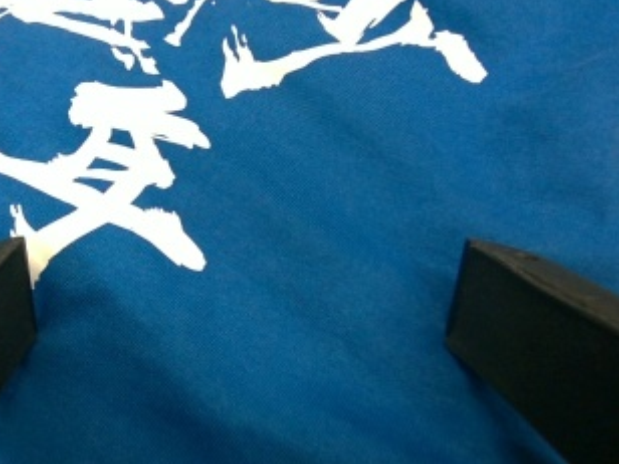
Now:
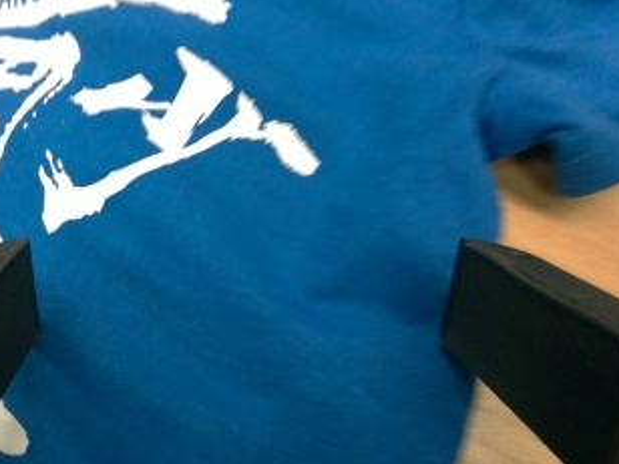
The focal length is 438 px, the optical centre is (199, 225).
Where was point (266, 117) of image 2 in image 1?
[437, 27]
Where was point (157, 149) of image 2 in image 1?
[335, 39]
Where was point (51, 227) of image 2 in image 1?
[228, 94]
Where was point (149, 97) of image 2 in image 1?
[322, 0]
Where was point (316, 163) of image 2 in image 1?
[484, 73]
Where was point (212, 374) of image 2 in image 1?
[376, 234]
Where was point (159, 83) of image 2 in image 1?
out of view
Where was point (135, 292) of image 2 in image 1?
[308, 156]
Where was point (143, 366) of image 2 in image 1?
[312, 218]
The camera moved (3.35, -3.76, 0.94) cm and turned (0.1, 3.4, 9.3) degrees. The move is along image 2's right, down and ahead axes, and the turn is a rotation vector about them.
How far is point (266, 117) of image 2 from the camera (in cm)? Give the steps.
Match in image 1: (437, 27)
Lens distortion: small
Without the rotation = (437, 27) rotated by (-0.1, -3.4, -9.3) degrees = (371, 1)
Parallax in y = 1 − 117 = -116 px
Pixels from centre = 1 − 225 = -224 px
Depth = (focal length × move down − pixels from centre × move ahead) ÷ parallax = (438 × (-3.76) − (-224) × 0.94) ÷ (-116) = (-1646.88 − (-210.56)) ÷ (-116) = -1436.32 ÷ (-116) = 12.4 cm
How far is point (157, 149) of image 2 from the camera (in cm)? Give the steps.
Match in image 1: (335, 39)
Lens distortion: small
Without the rotation = (335, 39) rotated by (-0.1, -3.4, -9.3) degrees = (276, 25)
Parallax in y = 25 − 149 = -124 px
Pixels from centre = 25 − 225 = -200 px
Depth = (focal length × move down − pixels from centre × move ahead) ÷ parallax = (438 × (-3.76) − (-200) × 0.94) ÷ (-124) = (-1646.88 − (-188)) ÷ (-124) = -1458.88 ÷ (-124) = 11.8 cm
